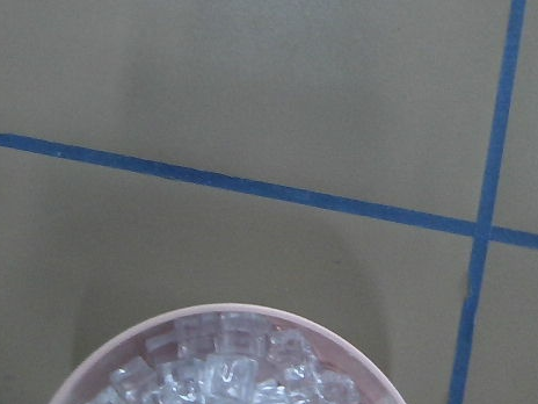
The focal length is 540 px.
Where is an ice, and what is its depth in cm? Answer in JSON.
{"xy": [228, 374], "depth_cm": 29.0}
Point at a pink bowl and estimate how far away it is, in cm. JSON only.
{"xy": [89, 377], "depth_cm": 28.5}
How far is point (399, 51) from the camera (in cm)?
37.0
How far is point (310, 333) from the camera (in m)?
0.290
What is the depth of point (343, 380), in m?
0.300
